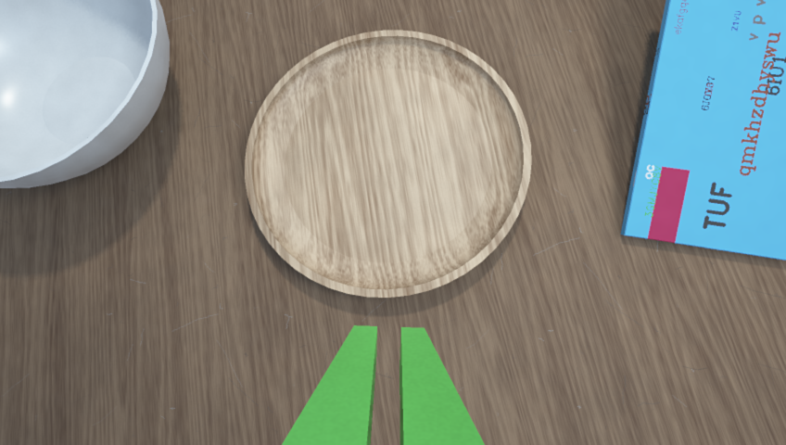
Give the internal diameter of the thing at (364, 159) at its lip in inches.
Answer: 7
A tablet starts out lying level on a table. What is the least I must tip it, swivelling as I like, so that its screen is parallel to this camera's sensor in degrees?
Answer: 16
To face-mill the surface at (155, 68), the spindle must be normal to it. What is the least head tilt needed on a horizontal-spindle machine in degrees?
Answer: 10
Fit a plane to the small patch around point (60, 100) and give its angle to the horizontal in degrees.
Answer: 0
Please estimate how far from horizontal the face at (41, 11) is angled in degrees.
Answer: 49
